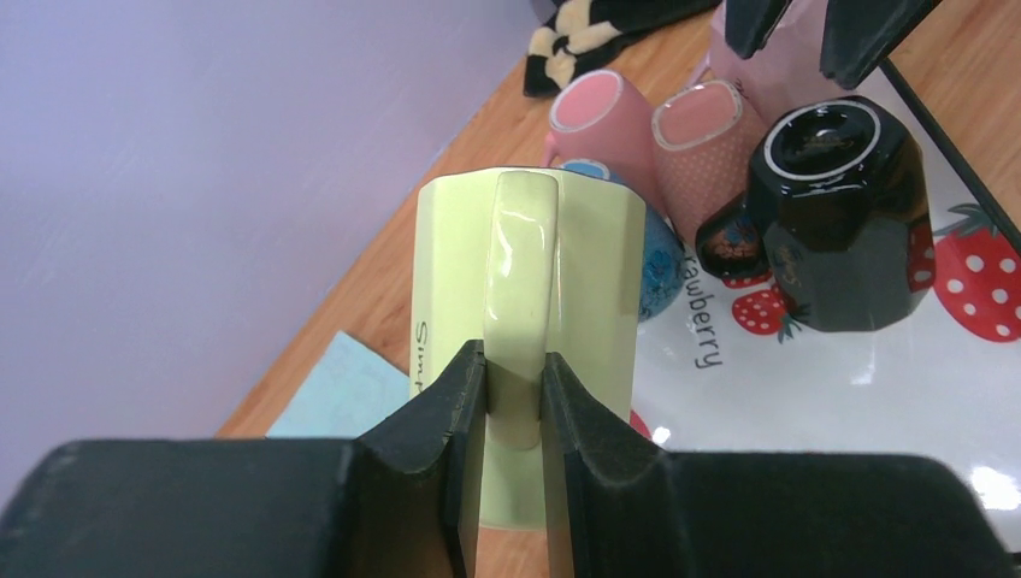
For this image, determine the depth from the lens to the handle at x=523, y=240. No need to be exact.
Looks like 13 cm.
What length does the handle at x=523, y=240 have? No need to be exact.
Maybe 7 cm.
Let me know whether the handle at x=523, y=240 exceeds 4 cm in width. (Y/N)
N
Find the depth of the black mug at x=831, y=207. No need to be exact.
Depth: 22 cm.
